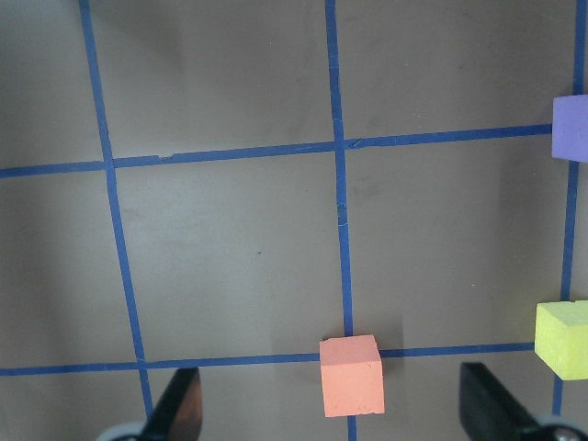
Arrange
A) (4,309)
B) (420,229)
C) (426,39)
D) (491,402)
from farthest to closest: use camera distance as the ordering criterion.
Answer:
(4,309) > (420,229) > (426,39) > (491,402)

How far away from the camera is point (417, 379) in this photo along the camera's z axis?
0.494 m

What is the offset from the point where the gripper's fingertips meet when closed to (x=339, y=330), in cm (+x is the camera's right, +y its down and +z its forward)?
(3.8, 6.5, 32.3)

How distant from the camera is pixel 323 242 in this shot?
0.462m

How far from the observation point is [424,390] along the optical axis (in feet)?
1.631

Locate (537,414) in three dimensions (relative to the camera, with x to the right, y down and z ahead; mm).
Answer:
(285, 227, 498)

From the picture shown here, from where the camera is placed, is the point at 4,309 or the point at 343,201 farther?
the point at 4,309

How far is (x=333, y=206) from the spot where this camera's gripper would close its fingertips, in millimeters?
304

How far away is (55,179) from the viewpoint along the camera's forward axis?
1.505ft

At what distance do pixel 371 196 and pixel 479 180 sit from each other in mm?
111

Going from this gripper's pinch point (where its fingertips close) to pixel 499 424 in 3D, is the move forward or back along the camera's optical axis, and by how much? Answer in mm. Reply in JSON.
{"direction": "back", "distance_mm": 44}

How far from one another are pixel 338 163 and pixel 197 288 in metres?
0.209

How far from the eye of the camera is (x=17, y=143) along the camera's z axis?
0.452m

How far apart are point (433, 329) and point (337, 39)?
1.069ft

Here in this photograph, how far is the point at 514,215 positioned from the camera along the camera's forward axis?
44.8 centimetres

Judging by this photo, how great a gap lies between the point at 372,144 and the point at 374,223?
83 mm

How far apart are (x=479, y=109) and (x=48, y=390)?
1.920 feet

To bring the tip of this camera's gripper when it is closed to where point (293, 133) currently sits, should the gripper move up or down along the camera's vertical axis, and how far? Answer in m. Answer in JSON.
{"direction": "up", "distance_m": 0.148}

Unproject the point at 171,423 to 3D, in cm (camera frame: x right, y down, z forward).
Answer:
(-3.3, 5.3, 11.3)

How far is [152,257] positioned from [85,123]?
15.8 cm

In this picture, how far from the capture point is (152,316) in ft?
1.606

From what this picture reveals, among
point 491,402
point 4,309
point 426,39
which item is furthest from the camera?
point 4,309

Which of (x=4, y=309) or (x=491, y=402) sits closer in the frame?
(x=491, y=402)

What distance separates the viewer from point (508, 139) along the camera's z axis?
1.414 ft

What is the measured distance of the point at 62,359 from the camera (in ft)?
1.659

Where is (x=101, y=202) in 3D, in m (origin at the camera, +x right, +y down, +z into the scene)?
(-0.210, -0.021, 0.463)
